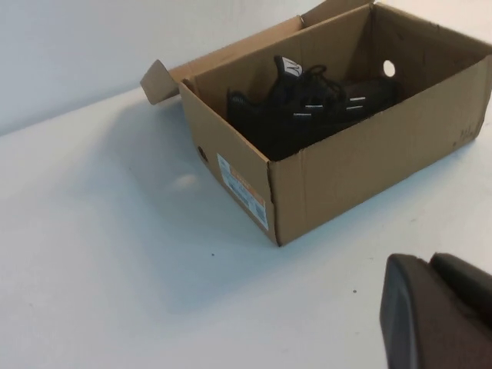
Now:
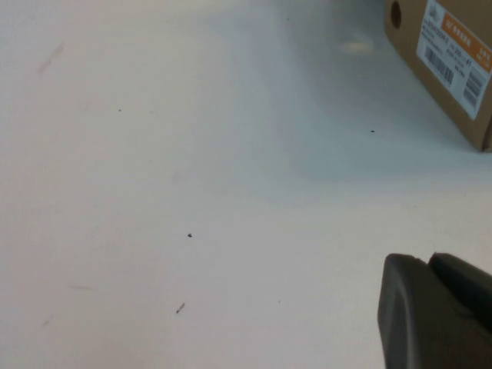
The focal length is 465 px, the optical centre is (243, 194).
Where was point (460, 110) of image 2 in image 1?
[259, 223]
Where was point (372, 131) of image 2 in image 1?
[213, 253]
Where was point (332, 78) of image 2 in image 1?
[176, 215]
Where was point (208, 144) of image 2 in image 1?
[109, 307]
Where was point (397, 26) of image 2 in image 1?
[206, 161]
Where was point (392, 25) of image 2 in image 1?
[203, 159]
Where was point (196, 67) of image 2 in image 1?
[76, 239]
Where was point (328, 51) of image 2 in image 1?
[167, 190]
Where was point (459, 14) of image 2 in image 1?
[236, 169]
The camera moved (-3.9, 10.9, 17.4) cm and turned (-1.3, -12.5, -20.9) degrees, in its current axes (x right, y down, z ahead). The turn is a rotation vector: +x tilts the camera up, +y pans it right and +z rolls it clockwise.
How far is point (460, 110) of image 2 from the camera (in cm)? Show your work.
Same point in image 1: (259, 223)
Lens distortion: small
With the camera's turn undone = (259, 223) rotated by (1.3, 12.5, 20.9) degrees = (351, 236)
Parallax in y = 236 - 110 = 126 px
Pixels from centre = 236 - 194 = 42 px
Depth = (focal length * move down - pixels from centre * move ahead) / parallax = (465 * 10.9 - 42 * 17.4) / 126 = (5068.5 - 730.8) / 126 = 4337.7 / 126 = 34.4 cm
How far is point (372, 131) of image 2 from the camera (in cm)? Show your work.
Same point in image 1: (213, 253)
Lens distortion: small
With the camera's turn undone = (213, 253) rotated by (1.3, 12.5, 20.9) degrees = (295, 247)
Parallax in y = 247 - 131 = 116 px
Pixels from centre = 247 - 194 = 53 px
Depth = (focal length * move down - pixels from centre * move ahead) / parallax = (465 * 10.9 - 53 * 17.4) / 116 = (5068.5 - 922.2) / 116 = 4146.3 / 116 = 35.7 cm
